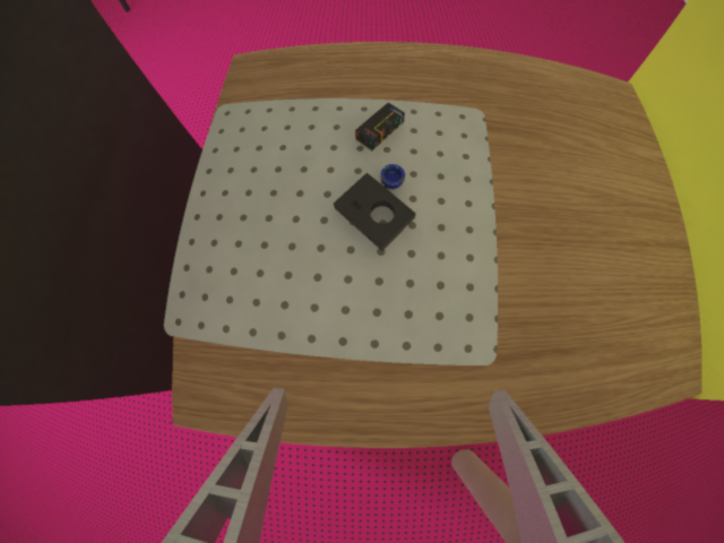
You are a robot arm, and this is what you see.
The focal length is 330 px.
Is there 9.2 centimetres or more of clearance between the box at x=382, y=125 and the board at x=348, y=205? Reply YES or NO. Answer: NO
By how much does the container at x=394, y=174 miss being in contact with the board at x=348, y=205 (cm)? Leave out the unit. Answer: 0.5
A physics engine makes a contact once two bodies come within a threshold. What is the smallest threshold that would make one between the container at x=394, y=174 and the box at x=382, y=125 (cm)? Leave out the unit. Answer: 3.9
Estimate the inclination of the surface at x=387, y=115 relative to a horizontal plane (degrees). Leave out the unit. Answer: 0
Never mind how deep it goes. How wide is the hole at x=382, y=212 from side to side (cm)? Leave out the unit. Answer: 3.2
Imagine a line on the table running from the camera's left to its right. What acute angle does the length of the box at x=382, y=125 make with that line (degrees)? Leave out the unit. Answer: 48
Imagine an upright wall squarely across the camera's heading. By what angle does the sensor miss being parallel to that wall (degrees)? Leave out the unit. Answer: 76
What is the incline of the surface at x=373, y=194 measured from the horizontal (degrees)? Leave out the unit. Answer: 0
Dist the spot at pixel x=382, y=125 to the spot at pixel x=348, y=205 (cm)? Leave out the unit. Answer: 13.3
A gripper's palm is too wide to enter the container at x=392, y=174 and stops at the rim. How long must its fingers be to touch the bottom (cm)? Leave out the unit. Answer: 1.2
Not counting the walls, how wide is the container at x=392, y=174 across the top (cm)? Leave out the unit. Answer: 2.4
